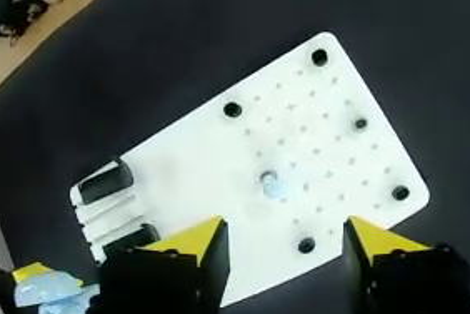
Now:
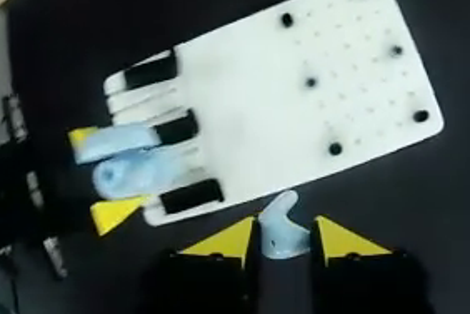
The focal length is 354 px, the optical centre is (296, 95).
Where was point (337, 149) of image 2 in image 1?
[309, 245]
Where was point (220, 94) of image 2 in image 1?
[177, 200]
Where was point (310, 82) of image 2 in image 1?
[268, 175]
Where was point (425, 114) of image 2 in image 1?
[406, 190]
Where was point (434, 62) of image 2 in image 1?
[406, 126]
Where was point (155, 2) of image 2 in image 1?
[102, 105]
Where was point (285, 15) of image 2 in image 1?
[230, 105]
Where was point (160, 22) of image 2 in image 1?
[110, 127]
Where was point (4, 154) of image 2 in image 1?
out of view
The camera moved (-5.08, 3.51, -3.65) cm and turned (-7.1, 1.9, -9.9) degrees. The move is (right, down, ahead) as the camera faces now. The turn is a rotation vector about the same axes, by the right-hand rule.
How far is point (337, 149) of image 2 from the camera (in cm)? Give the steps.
Same point in image 1: (309, 245)
Lens distortion: too large to triangulate
Depth ≈ 29.4 cm
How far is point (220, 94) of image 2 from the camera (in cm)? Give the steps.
Same point in image 1: (177, 200)
Lens distortion: too large to triangulate
Depth ≈ 31.6 cm
